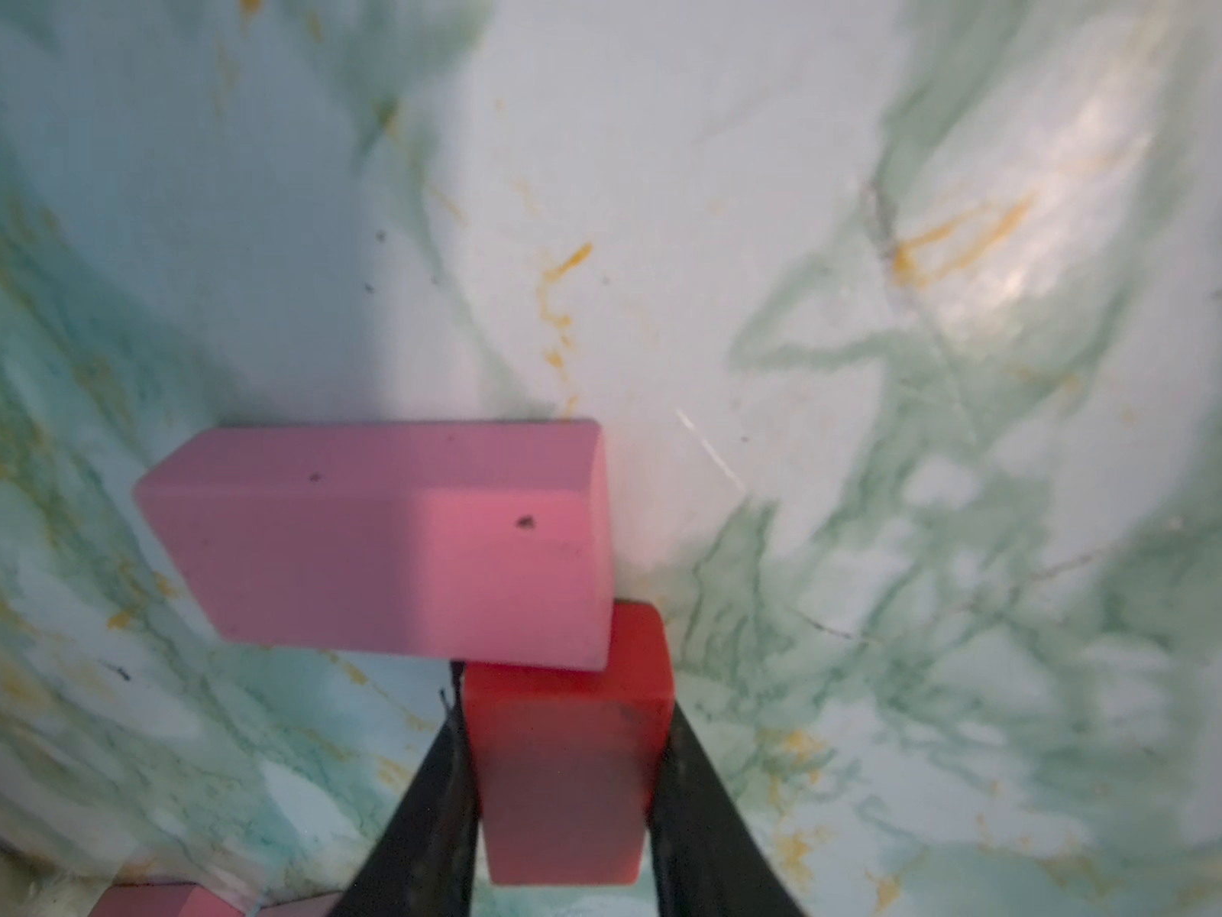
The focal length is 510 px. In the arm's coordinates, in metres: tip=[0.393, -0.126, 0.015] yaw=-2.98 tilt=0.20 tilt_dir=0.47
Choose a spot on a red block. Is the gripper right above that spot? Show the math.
Red block: at (566, 733)
Going straight down, the gripper lands at: (557, 721)
Offset right in the picture: about 0.004 m
Offset up in the picture: about 0.019 m, after correcting for the viewing angle (in raw pixels, the point is below the landing spot)
Picture right, in the arm's axes = (cos(yaw), sin(yaw)) = (cos(-2.98), sin(-2.98)) = (-0.987, -0.161)
Picture up, in the arm's axes = (-sin(yaw), cos(yaw)) = (0.161, -0.987)
Move = offset right * picture right + offset up * picture up = 0.004 * (-0.987, -0.161) + 0.019 * (0.161, -0.987) = (-0.001, -0.019) m
Goal = tip + move = (0.393, -0.126) + (-0.001, -0.019) = (0.392, -0.145) m
Length of the move = sqrt((-0.001)^2 + (-0.019)^2) = 0.019 m
Lined up (within 0.02 m)? 0.019 < 0.02, so yes
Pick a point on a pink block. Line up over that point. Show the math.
Pink block: at (418, 539)
Going straight down, the gripper lands at: (557, 721)
Offset right in the picture: about -0.014 m
Offset up in the picture: about 0.050 m
Picture right, in the arm's axes = (cos(yaw), sin(yaw)) = (cos(-2.98), sin(-2.98)) = (-0.987, -0.161)
Picture up, in the arm's axes = (-sin(yaw), cos(yaw)) = (0.161, -0.987)
Move = offset right * picture right + offset up * picture up = -0.014 * (-0.987, -0.161) + 0.050 * (0.161, -0.987) = (0.022, -0.047) m
Goal = tip + move = (0.393, -0.126) + (0.022, -0.047) = (0.415, -0.173) m
Length of the move = sqrt(0.022^2 + (-0.047)^2) = 0.052 m
Lined up to begin with (within 0.02 m)? 0.052 >= 0.02, so no
